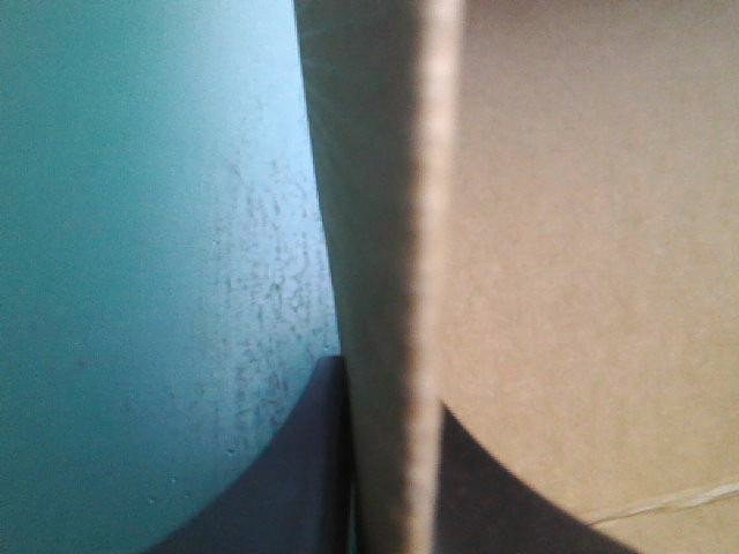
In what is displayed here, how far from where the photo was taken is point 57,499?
0.283 metres

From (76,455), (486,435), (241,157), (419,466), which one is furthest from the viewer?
(241,157)

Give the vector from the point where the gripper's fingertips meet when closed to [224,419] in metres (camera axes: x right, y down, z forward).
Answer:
(-0.077, 0.060, 0.187)

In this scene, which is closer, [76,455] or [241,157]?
[76,455]

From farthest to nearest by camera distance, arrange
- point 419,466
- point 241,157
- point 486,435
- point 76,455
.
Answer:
point 241,157 > point 76,455 > point 486,435 > point 419,466

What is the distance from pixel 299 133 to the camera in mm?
376

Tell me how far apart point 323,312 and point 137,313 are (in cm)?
10.3

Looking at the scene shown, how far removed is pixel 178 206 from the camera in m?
0.344

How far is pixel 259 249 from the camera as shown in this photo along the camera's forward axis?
343mm

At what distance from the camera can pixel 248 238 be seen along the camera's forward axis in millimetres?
344

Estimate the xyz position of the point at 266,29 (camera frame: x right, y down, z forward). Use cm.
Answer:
(-6.9, -15.4, 40.2)

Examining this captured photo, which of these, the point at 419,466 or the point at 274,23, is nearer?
the point at 419,466

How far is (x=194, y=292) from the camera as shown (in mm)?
328

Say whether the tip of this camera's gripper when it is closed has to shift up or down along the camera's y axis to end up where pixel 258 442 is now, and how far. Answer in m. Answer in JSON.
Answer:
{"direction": "down", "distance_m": 0.072}

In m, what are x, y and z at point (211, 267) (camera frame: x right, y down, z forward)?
(-0.090, 0.011, 0.334)

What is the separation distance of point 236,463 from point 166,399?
5.0 centimetres

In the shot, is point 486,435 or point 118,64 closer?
point 486,435

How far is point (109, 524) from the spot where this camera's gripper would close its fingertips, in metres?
0.231

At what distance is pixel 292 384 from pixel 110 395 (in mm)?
95

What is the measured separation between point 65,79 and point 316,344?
230 millimetres

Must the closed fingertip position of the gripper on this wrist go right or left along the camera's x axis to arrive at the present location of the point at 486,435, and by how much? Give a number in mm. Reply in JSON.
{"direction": "right", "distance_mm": 38}

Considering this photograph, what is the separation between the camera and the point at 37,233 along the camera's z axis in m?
0.325

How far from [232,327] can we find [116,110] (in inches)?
6.22

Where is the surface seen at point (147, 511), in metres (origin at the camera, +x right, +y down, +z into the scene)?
(-0.108, 0.131, 0.287)

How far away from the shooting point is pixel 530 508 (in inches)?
2.60

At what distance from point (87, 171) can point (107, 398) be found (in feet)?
0.443

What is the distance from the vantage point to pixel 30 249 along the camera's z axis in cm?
32.1
